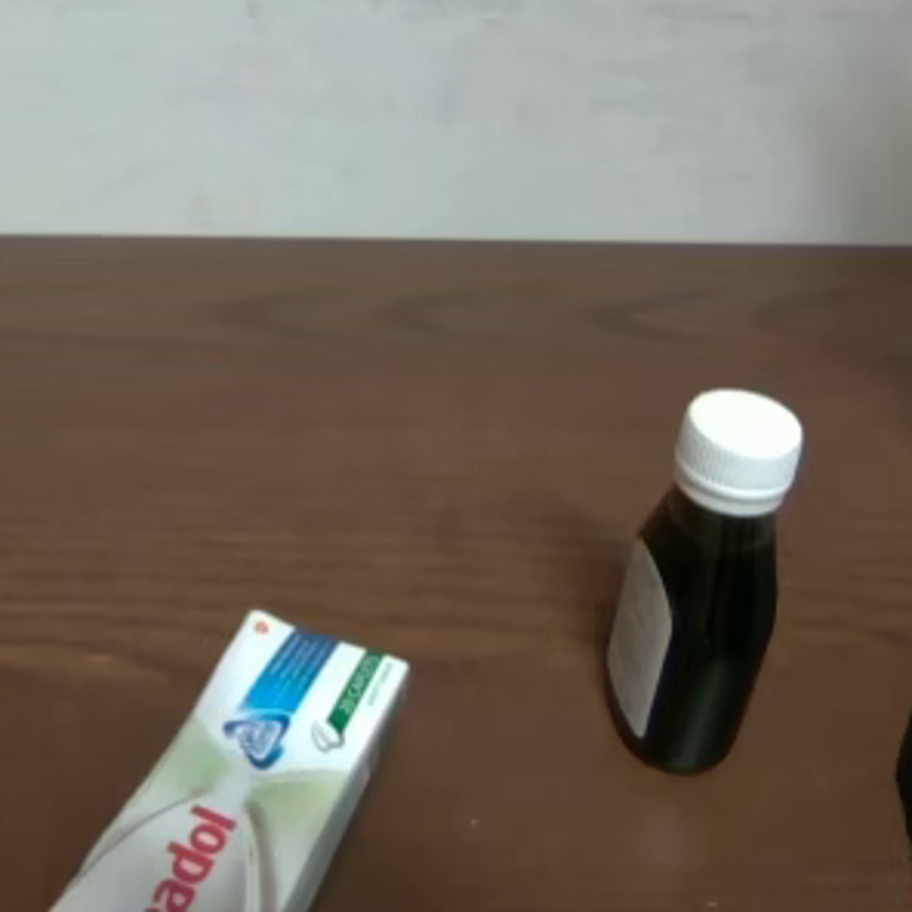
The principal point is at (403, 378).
### Give the dark bottle's coordinates in the camera frame, in m, with axes x right, y down, z forward.
0.077, 0.061, 0.266

